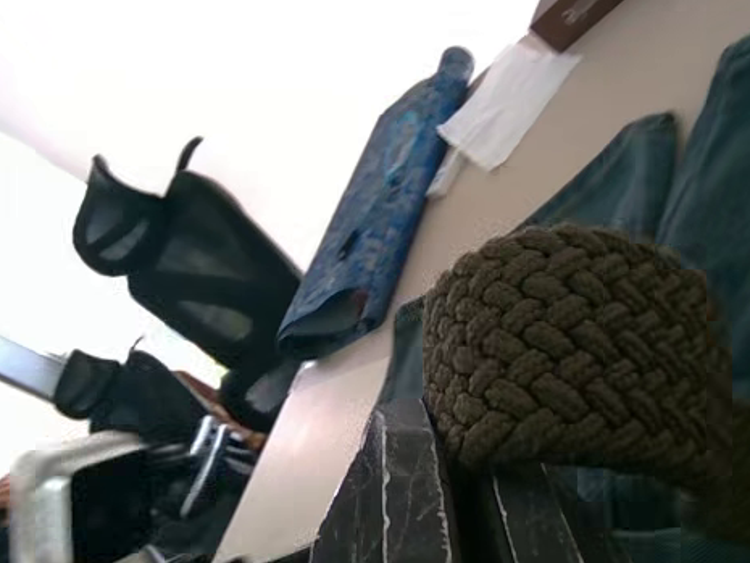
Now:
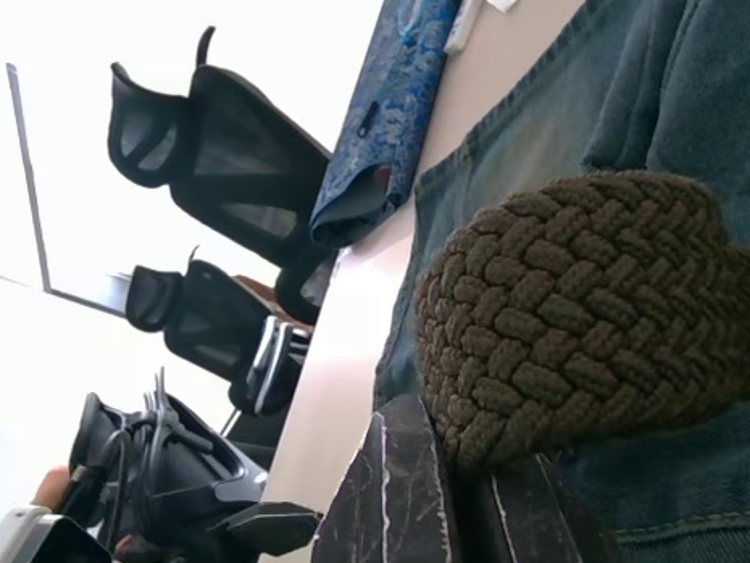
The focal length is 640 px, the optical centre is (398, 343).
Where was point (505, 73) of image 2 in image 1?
[488, 225]
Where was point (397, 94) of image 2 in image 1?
[379, 226]
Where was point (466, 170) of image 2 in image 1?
hidden
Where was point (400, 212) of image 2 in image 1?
[373, 335]
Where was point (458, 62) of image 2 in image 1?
[439, 207]
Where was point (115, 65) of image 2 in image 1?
[97, 157]
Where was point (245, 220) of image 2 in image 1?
[199, 318]
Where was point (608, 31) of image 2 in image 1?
[593, 209]
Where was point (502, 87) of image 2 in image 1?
[485, 237]
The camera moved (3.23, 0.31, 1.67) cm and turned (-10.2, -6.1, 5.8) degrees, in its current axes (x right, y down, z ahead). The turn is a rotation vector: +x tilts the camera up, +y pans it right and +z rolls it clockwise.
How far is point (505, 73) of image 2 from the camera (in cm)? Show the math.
Same point in image 1: (488, 225)
Lens distortion: small
Corrected for the turn = (488, 225) rotated by (10.2, 6.1, -5.8) degrees = (546, 85)
Parallax in x = 546 - 505 = 41 px
Pixels from centre = 546 - 398 = 148 px
Depth = (focal length * move right - pixels from centre * move ahead) / parallax = (640 * 3.23 - 148 * 1.67) / 41 = (2067.2 - 247.16) / 41 = 1820.04 / 41 = 44.4 cm
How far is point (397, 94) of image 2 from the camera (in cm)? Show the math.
Same point in image 1: (379, 226)
Lens distortion: small
Corrected for the turn = (379, 226) rotated by (10.2, 6.1, -5.8) degrees = (430, 102)
Parallax in x = 430 - 397 = 33 px
Pixels from centre = 430 - 398 = 32 px
Depth = (focal length * move right - pixels from centre * move ahead) / parallax = (640 * 3.23 - 32 * 1.67) / 33 = (2067.2 - 53.44) / 33 = 2013.76 / 33 = 61.0 cm
